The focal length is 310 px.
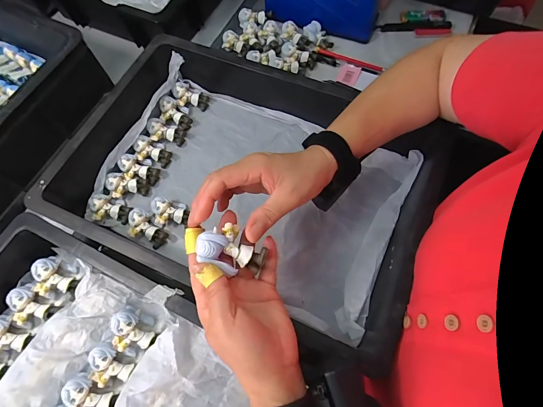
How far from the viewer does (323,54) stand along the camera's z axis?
529mm

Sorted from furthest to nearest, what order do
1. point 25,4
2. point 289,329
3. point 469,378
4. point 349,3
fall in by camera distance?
point 25,4 > point 349,3 > point 289,329 > point 469,378

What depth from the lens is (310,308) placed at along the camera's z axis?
1.279 feet

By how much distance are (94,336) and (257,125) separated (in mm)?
359

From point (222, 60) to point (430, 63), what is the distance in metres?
0.28

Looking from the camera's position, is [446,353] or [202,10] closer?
[446,353]

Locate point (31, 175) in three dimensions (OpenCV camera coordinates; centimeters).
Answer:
(-35.1, -4.1, 45.9)

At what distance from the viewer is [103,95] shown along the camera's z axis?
53.1 cm

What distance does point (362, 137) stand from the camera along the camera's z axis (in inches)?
13.00

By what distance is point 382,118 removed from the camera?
1.106 ft

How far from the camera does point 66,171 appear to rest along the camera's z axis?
0.45 metres

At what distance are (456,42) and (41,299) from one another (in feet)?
1.80

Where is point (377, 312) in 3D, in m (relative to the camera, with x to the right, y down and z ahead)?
(0.119, 0.123, 0.353)

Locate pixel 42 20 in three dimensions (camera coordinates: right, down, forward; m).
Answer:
(-0.331, -0.265, 0.453)

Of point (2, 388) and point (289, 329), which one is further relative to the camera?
point (2, 388)

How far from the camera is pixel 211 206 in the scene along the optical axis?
27.4cm

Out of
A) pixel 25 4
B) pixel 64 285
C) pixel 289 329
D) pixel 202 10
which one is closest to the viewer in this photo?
pixel 289 329

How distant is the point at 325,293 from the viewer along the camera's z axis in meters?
0.40

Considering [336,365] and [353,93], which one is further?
[353,93]

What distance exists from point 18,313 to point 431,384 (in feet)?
1.42

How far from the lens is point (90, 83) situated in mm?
500

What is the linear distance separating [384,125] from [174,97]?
344mm

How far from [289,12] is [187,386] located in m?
0.58
